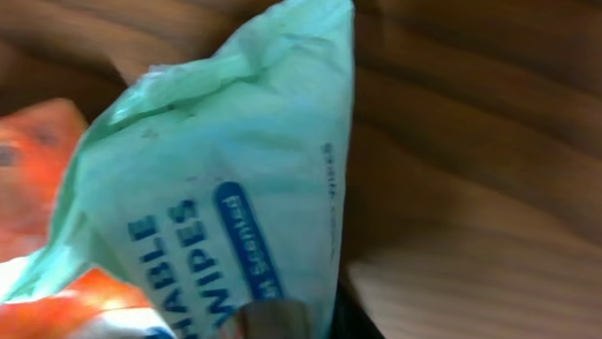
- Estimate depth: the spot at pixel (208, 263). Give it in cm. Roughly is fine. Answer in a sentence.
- It's roughly 6cm from the lens.
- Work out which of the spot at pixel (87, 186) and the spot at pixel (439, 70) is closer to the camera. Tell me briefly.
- The spot at pixel (87, 186), I think.
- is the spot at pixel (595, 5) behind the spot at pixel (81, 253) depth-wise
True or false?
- True.
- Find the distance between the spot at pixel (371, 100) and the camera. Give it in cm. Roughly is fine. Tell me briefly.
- Looks like 10cm.
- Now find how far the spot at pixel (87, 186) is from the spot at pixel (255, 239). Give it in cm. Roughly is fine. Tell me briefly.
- approx 3cm
